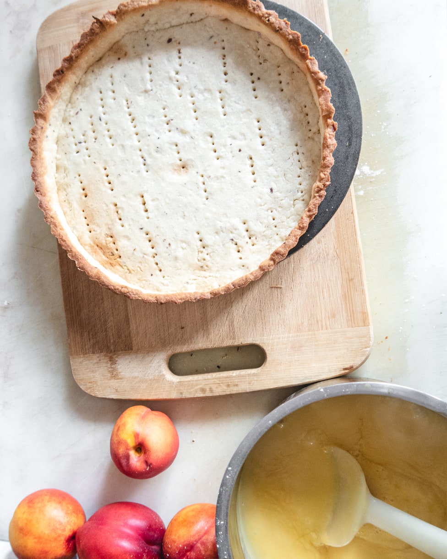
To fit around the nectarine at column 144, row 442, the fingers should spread 6.1 cm.
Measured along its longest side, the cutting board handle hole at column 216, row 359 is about 8.9 cm.
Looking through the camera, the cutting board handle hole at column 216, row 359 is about 65.5 cm away.
